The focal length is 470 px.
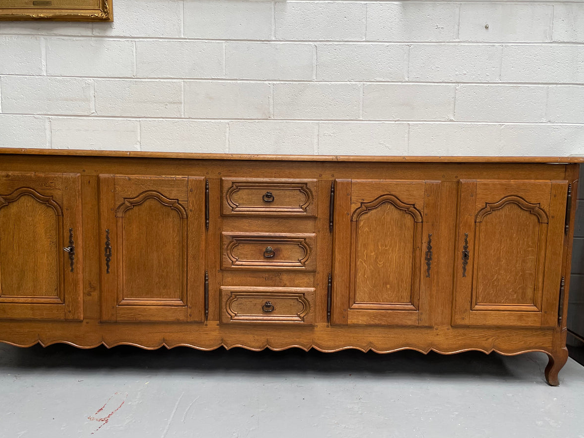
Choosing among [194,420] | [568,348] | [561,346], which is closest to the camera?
[194,420]

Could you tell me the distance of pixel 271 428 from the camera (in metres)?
1.60

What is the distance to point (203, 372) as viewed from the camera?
6.59 feet

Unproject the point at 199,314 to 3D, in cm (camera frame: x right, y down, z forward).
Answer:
(-38, 39, 190)

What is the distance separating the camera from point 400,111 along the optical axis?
2.45 metres

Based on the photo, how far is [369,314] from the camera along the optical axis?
6.27ft

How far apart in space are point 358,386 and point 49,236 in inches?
55.3

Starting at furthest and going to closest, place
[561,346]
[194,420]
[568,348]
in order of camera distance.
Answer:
[568,348] > [561,346] > [194,420]

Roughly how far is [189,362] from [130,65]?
1518 mm

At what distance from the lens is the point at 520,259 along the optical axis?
75.1 inches

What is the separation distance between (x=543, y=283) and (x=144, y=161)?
5.49 ft

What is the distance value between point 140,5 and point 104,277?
1.41 m

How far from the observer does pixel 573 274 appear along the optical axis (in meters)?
2.32

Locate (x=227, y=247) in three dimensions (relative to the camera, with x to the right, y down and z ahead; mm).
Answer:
(-265, 117, 1882)

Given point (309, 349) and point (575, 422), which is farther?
point (309, 349)

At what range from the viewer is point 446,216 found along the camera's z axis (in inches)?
74.1

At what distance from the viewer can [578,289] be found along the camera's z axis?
90.3 inches

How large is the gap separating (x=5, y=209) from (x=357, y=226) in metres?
1.42

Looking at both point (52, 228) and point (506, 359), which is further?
point (506, 359)

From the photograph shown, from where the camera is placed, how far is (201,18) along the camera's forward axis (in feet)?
7.74

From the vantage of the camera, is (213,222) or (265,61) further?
(265,61)

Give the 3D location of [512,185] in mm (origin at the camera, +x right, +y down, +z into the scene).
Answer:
(872, -132, 1875)

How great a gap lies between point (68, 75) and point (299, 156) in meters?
1.41
